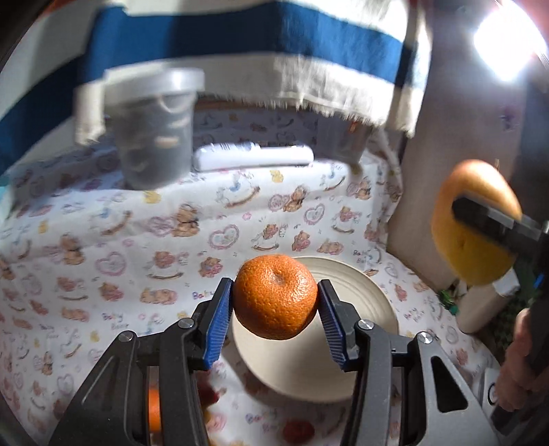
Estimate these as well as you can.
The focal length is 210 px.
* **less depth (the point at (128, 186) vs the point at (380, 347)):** point at (380, 347)
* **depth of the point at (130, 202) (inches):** 6.3
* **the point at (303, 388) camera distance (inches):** 6.5
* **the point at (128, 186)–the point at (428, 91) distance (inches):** 17.9
